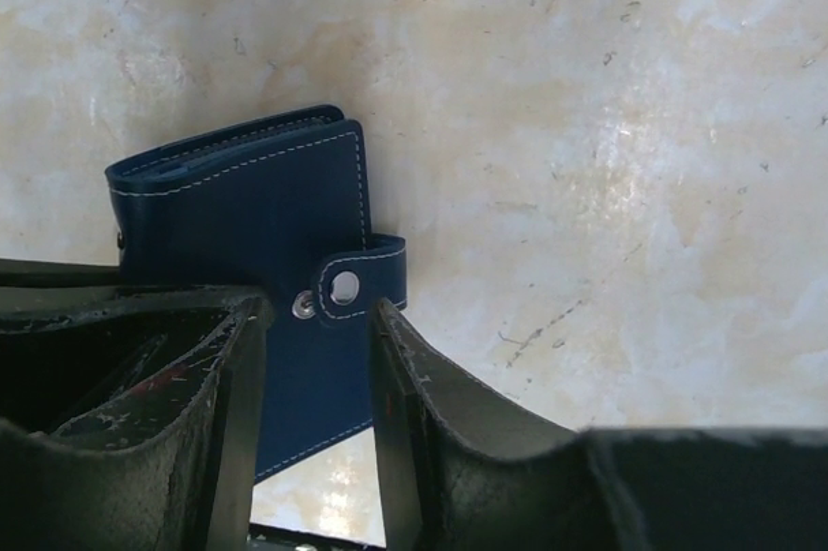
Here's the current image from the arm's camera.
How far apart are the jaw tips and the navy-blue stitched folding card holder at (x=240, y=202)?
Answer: about 33 mm
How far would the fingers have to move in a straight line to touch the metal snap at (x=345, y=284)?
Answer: about 25 mm
